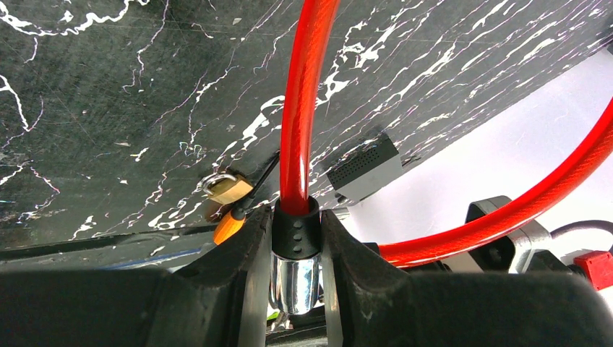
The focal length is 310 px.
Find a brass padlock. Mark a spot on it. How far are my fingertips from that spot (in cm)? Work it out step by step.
Where the fingertips would meet: pixel (295, 213), depth ≈ 14.9 cm
Brass padlock: pixel (226, 187), depth ≈ 29.8 cm
Ahead = object depth − fingertip depth = 29.8 − 14.9 = 14.9 cm
Right of the fingertips ≈ -6.8 cm
Down from the fingertips ≈ -0.7 cm
Straight-line distance = √(ahead² + right² + down²) = √(14.9² + (-6.8)² + (-0.7)²) = 16.4 cm
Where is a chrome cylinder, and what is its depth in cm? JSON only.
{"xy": [294, 274], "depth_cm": 13.9}
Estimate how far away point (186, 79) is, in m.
0.169
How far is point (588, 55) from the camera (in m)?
0.520
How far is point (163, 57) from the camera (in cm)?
15.0
